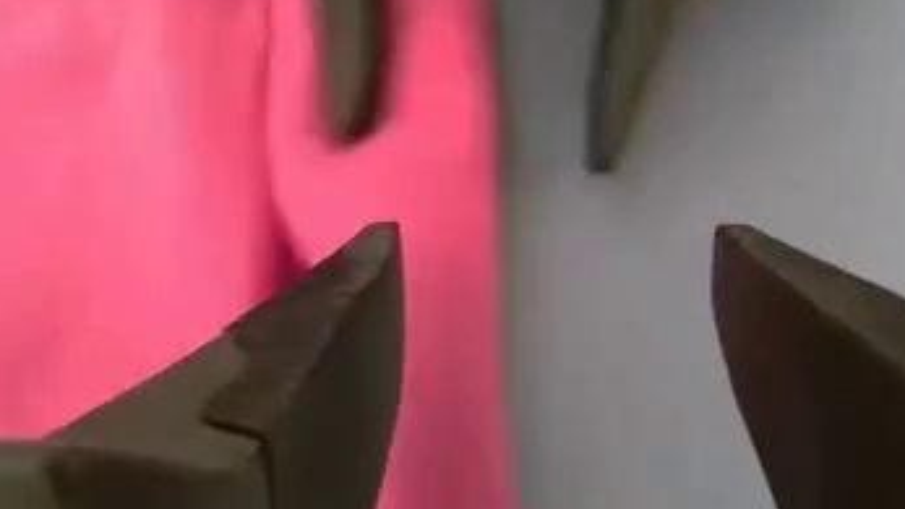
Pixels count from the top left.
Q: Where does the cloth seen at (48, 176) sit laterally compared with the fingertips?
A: left 98 millimeters
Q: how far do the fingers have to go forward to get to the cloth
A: 58 millimeters
